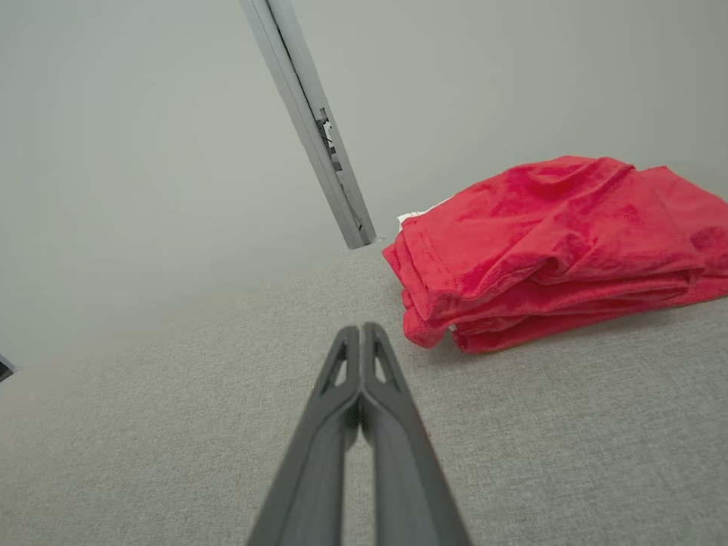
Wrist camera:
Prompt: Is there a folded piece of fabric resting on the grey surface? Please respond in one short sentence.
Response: Yes, a folded piece of fabric is resting on the grey surface.

Prompt: Check whether the distance from the camera to the garment at pixel (575, 243) is below 480 millimetres. Return a boolean.
Response: True

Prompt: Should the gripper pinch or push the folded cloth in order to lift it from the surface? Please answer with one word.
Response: Pinch

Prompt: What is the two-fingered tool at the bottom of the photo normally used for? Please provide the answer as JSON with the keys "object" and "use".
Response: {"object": "gripper", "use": "grasping and holding objects"}

Prompt: Along the viewing direction, how far away is the surface at (496, 485)? Don't use digits.
Response: One hundred seventy-eight millimetres

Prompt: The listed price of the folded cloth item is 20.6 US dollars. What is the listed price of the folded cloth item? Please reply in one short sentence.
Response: The listed price of the folded cloth item is 20.6 US dollars.

